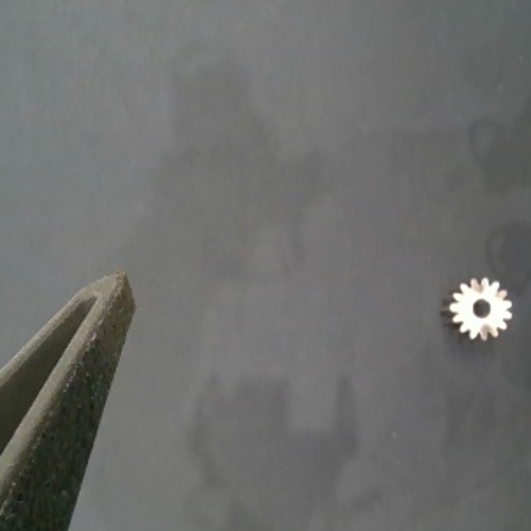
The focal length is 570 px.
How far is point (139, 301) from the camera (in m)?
0.471
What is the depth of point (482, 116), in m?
0.508
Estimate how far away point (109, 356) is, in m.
0.114
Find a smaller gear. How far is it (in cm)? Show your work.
Position in the image: (480, 306)
Edges: (449, 309), (509, 309)
Span in pixels = 509 - 449 = 60 px
Physical span ≈ 4.9 cm
Depth = focal length · physical span / span in pixels = 570 · 4.9 / 60 = 46.5 cm
